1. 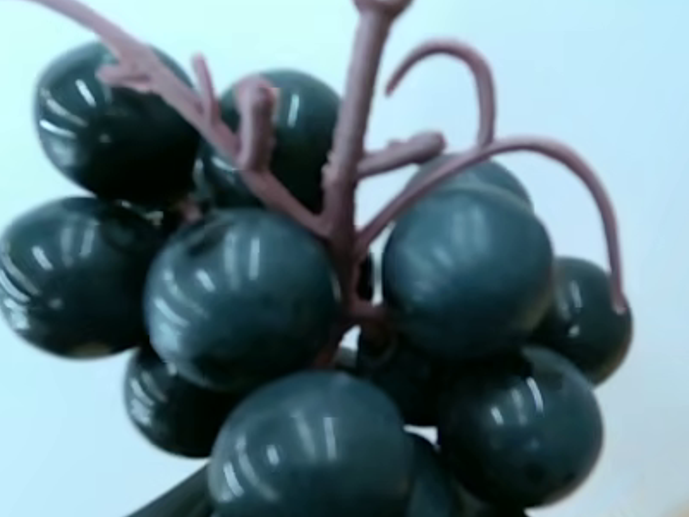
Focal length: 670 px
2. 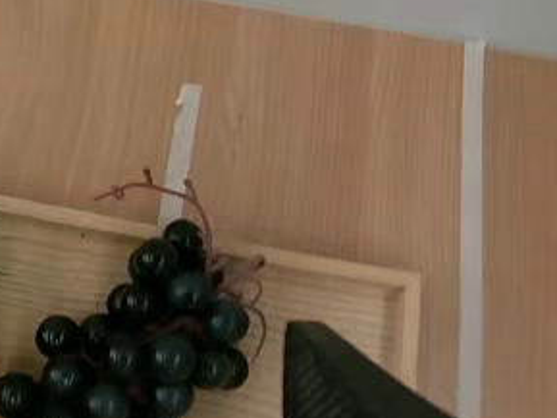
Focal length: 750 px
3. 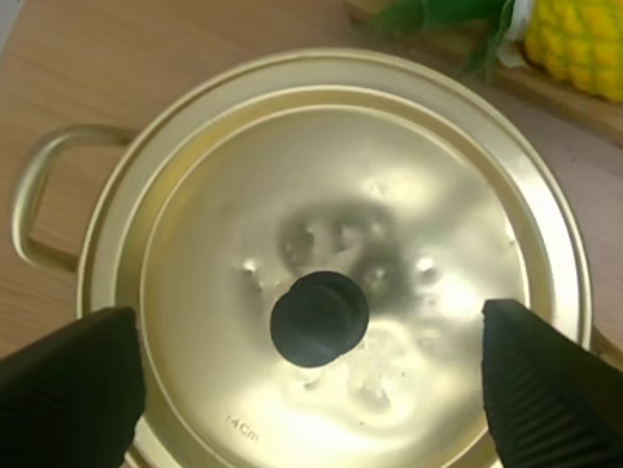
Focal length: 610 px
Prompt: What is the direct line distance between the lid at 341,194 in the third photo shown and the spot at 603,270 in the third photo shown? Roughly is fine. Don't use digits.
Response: One hundred thirty-two millimetres.

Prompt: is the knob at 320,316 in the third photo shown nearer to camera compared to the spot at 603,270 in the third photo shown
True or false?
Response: True.

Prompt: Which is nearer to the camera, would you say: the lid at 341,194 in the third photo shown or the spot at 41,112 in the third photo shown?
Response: The lid at 341,194 in the third photo shown.

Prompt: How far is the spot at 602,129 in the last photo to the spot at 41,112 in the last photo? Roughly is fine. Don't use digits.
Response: Two hundred fifty-six millimetres.

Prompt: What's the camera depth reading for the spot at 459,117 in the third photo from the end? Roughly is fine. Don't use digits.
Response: Two hundred ninety-seven millimetres.

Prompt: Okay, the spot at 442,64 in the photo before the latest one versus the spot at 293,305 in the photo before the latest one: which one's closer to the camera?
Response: The spot at 293,305 in the photo before the latest one.

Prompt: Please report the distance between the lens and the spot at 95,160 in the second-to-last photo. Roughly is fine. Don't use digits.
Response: Four hundred three millimetres.

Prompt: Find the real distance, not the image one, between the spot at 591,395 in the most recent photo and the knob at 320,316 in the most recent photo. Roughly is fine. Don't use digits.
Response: One hundred seven millimetres.

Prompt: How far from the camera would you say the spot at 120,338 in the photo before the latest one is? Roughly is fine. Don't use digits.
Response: Three hundred thirty-one millimetres.

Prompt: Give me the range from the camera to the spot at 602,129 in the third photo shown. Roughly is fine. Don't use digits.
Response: Two hundred thirty-five millimetres.

